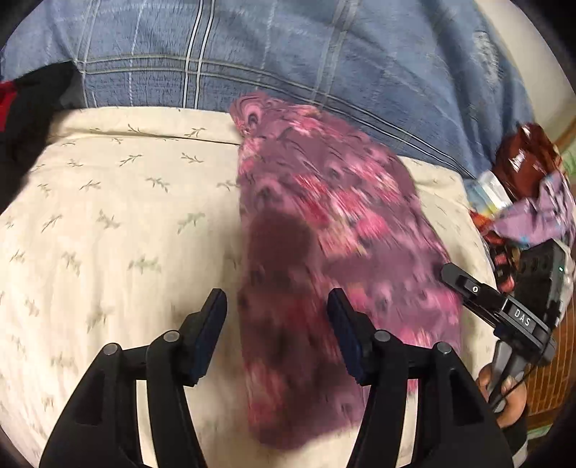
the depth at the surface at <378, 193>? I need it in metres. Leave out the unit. 0.214
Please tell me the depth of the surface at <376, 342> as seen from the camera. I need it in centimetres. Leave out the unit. 7.6
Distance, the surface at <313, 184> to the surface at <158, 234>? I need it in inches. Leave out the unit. 5.2
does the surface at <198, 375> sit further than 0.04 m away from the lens Yes.
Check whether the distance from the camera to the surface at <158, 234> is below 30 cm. Yes.
